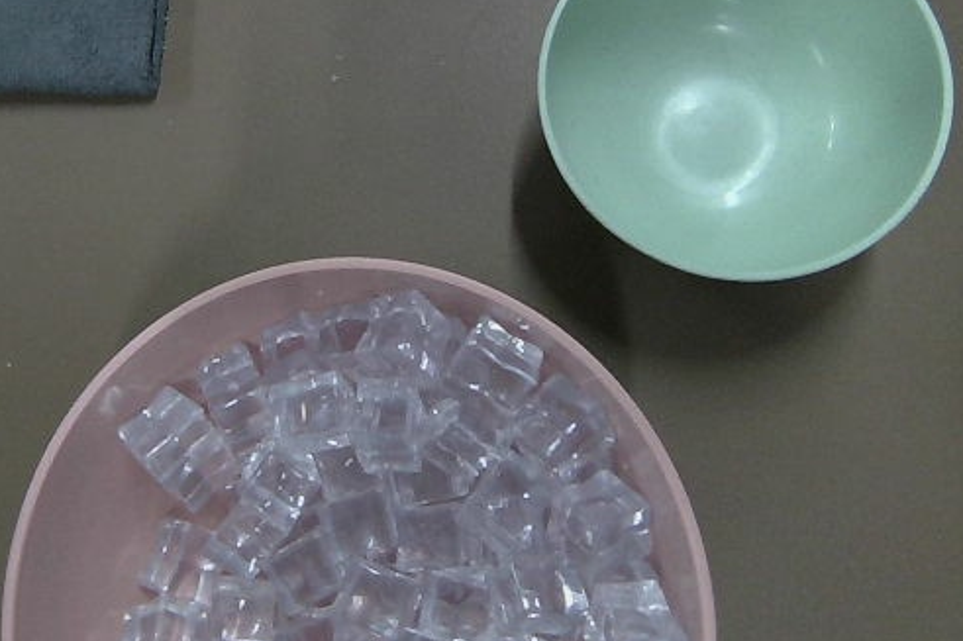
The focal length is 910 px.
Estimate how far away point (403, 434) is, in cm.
29.3
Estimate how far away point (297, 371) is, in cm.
30.4
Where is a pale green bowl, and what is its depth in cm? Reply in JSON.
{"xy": [744, 73], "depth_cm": 35.9}
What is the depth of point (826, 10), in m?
0.334
